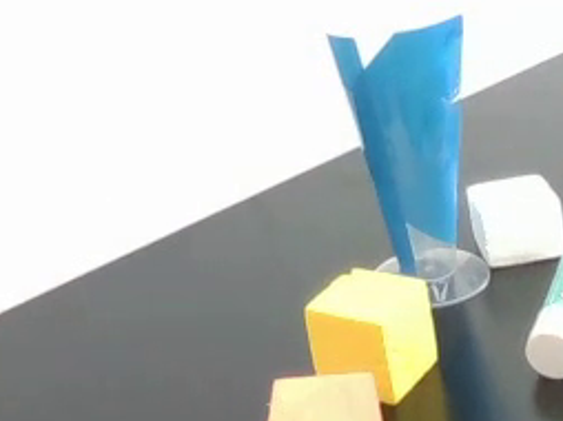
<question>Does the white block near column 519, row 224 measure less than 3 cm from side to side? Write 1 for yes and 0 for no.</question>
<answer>0</answer>
